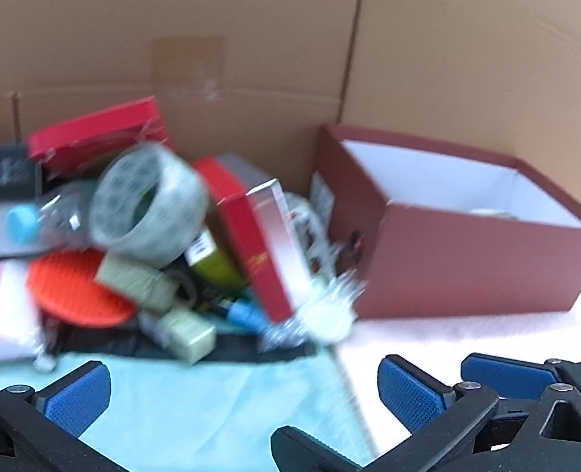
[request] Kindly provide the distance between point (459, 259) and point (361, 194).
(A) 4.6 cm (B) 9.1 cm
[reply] B
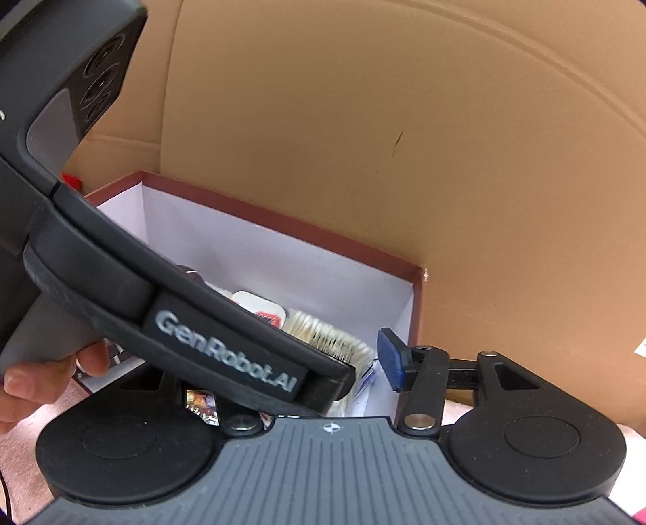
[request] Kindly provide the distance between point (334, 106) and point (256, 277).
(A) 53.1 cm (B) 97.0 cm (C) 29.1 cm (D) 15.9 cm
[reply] D
